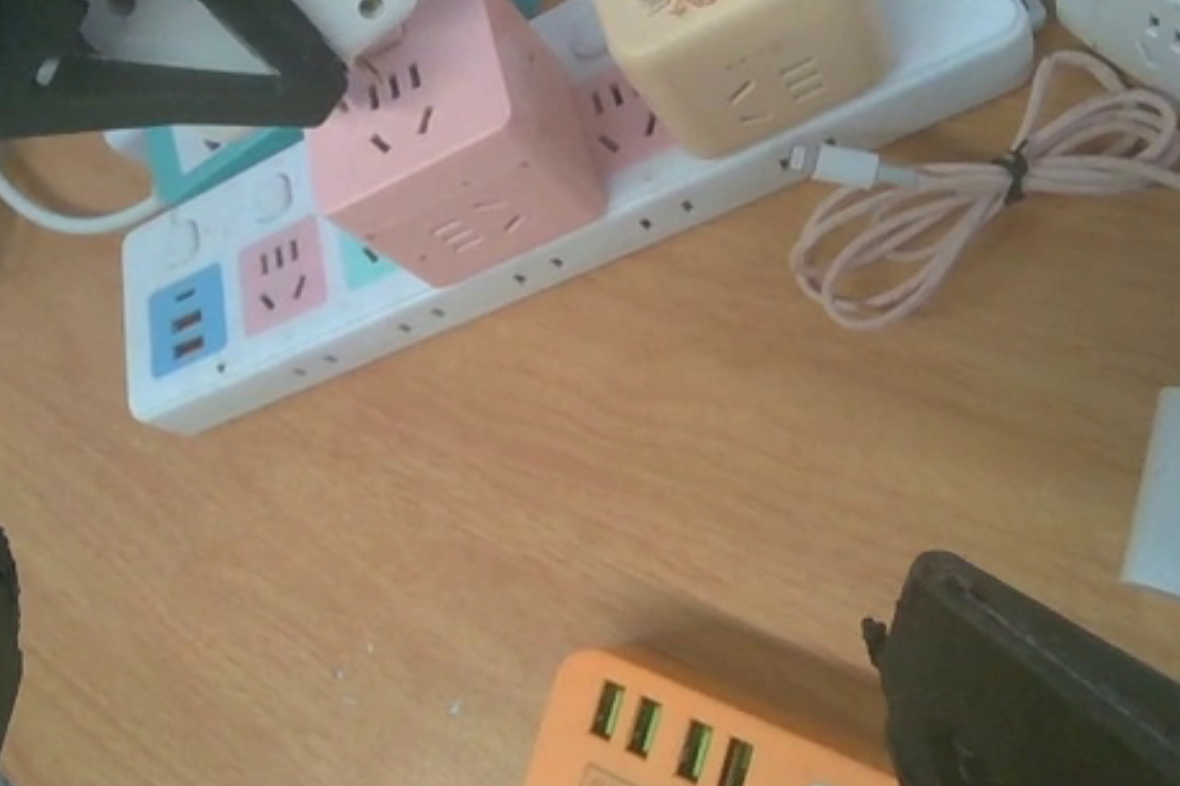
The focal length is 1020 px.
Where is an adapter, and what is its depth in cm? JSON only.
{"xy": [653, 774], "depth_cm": 22.7}
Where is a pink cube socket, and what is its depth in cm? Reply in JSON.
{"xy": [454, 163], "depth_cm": 24.7}
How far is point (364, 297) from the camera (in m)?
0.318
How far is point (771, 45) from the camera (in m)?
0.230
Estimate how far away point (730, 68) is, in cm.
23.4
